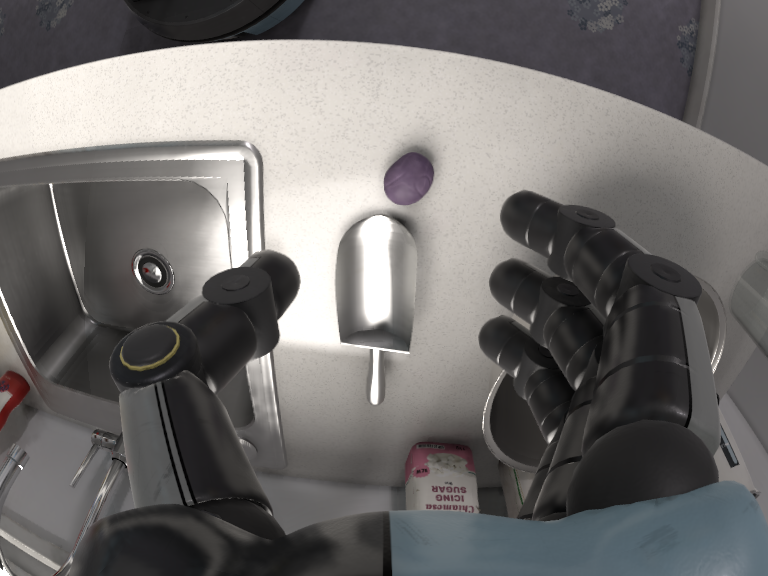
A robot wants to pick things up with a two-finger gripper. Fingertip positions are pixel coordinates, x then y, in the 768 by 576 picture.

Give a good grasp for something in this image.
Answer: [[331, 312], [419, 315]]

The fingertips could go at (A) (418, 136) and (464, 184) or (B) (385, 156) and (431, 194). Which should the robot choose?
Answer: B

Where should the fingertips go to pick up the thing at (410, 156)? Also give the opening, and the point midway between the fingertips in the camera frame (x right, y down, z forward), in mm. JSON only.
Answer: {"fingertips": [[370, 183], [445, 171]], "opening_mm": 65, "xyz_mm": [20, -95, 317]}

